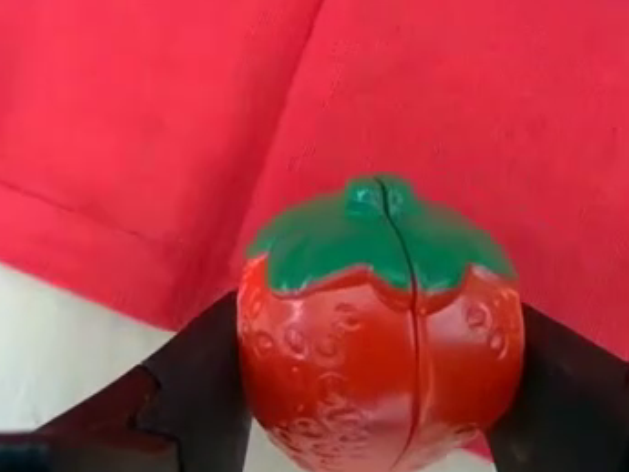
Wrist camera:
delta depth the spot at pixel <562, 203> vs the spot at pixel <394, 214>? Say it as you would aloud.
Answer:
twenty-two millimetres
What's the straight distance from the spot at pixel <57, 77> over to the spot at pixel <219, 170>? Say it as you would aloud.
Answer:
thirty-seven millimetres
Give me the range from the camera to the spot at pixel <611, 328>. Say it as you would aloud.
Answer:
one hundred seven millimetres
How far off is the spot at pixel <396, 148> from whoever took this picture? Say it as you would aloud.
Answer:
one hundred ten millimetres
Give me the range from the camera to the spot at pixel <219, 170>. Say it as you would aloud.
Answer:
one hundred eleven millimetres
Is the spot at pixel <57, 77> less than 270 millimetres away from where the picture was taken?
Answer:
yes
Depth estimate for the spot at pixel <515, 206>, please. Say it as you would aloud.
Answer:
one hundred nine millimetres
